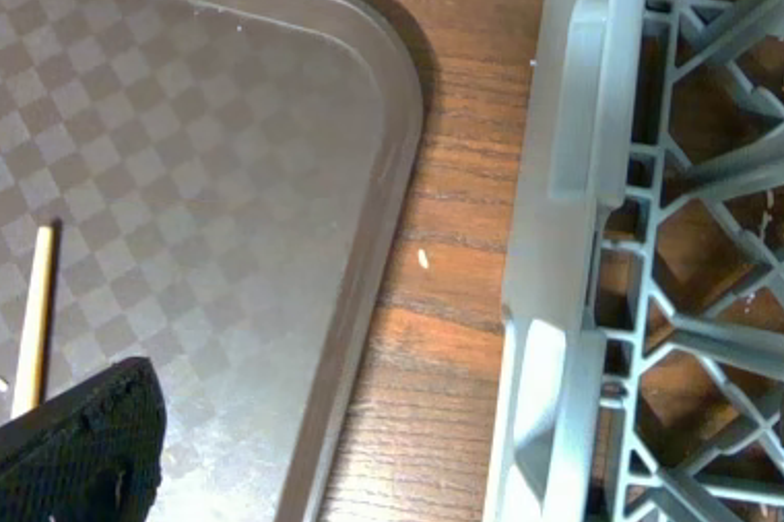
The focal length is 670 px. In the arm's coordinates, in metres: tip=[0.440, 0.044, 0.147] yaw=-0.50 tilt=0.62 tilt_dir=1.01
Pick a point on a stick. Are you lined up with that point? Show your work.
Stick: at (44, 254)
Where the gripper would land if it went straight down: (446, 342)
Error right in the image ≈ -0.147 m
Error up in the image ≈ 0.030 m
Image right, in the arm's axes = (cos(yaw), sin(yaw)) = (cos(-0.50), sin(-0.50)) = (0.878, -0.479)
Image up, in the arm's axes = (-sin(yaw), cos(yaw)) = (0.479, 0.878)
Move = error right × image right + error up × image up = -0.147 × (0.878, -0.479) + 0.030 × (0.479, 0.878) = (-0.115, 0.097) m
Target = tip + move = (0.440, 0.044) + (-0.115, 0.097) = (0.325, 0.141) m
Distance to move = √((-0.115)² + 0.097²) = 0.150 m
Lined up (within 0.02 m)? 0.150 ≥ 0.02, so no
